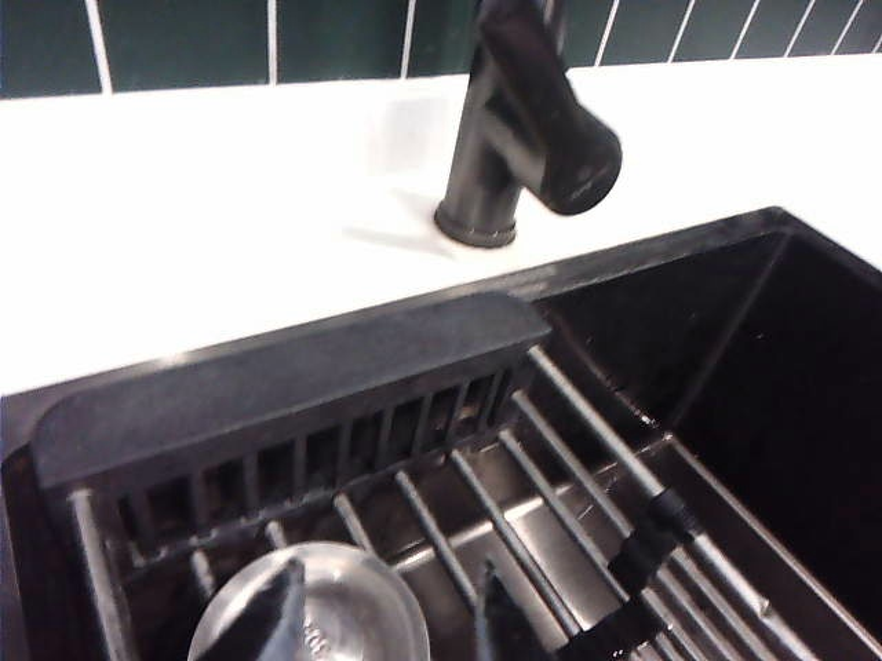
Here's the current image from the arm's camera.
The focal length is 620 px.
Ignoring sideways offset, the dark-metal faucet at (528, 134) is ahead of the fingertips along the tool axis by 8.3 inches.
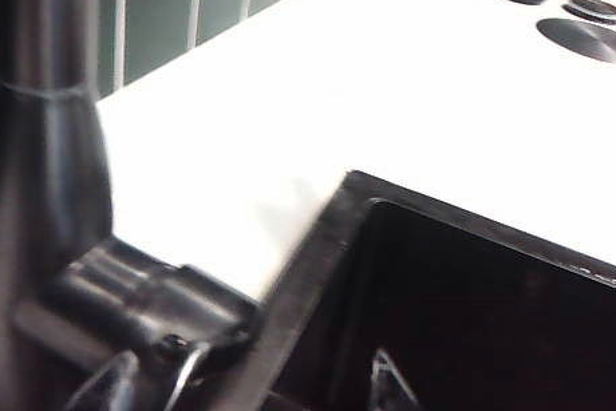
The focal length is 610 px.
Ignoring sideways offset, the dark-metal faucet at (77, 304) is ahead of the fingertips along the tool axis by 2.5 inches.
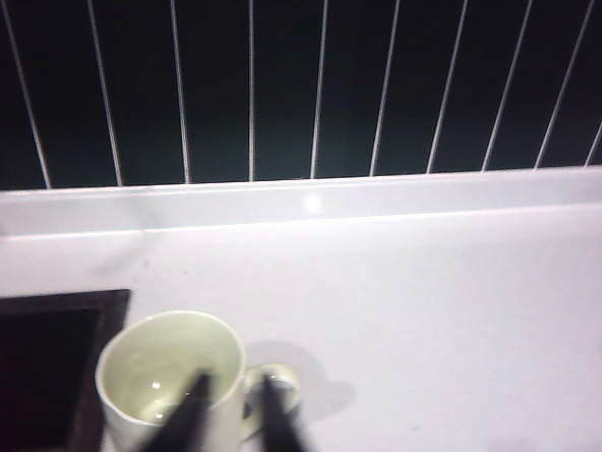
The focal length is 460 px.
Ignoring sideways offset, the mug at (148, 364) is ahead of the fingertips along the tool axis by 6.4 inches.
